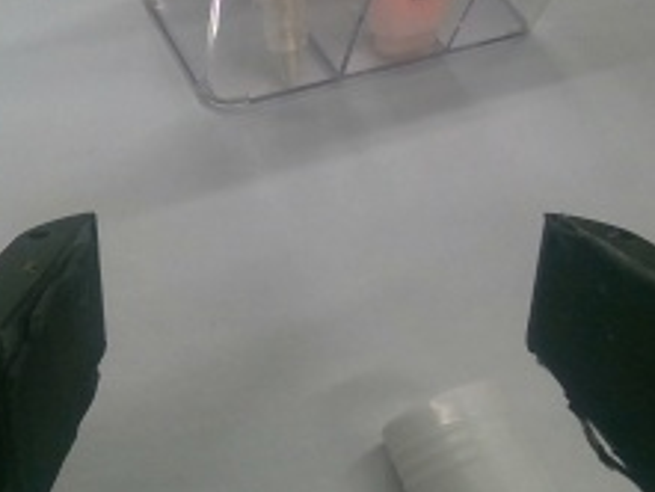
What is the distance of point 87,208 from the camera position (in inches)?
6.14

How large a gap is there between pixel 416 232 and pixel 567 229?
8.4cm

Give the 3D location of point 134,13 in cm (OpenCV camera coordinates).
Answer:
(-6.1, -7.4, 19.9)

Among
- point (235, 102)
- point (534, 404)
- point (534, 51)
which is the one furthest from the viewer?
point (534, 51)

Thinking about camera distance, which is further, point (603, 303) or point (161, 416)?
point (161, 416)

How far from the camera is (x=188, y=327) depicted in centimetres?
14.6

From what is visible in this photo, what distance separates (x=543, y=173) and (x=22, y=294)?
0.551 feet

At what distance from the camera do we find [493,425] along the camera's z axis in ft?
0.407

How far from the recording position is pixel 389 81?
209 mm

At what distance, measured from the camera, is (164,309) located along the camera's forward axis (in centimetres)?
14.7

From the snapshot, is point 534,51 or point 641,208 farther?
point 534,51

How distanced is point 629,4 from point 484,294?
0.163m

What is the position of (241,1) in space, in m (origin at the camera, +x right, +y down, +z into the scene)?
(-0.021, -0.060, 0.156)

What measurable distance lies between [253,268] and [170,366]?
1.29 inches

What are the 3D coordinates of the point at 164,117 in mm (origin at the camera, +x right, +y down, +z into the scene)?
(-46, -37, 178)

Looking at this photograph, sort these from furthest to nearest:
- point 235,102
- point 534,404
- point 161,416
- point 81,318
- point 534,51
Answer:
point 534,51
point 235,102
point 534,404
point 161,416
point 81,318

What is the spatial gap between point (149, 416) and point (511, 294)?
0.319ft

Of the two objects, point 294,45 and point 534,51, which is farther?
point 534,51

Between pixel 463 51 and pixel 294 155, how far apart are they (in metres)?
0.081

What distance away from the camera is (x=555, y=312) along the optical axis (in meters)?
0.096

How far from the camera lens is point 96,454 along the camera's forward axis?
12.6 cm

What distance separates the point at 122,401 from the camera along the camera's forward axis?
13.3cm

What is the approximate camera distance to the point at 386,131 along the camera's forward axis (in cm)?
19.6
